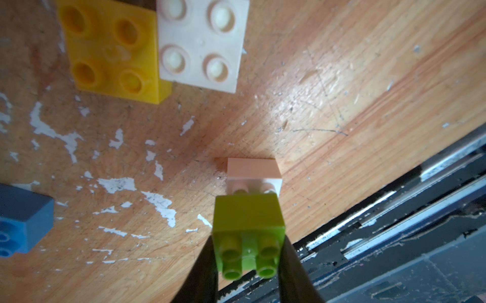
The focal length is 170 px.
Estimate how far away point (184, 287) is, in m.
0.061
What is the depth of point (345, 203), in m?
0.139
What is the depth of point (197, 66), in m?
0.069
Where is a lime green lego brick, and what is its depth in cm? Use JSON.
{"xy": [248, 224], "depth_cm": 7.5}
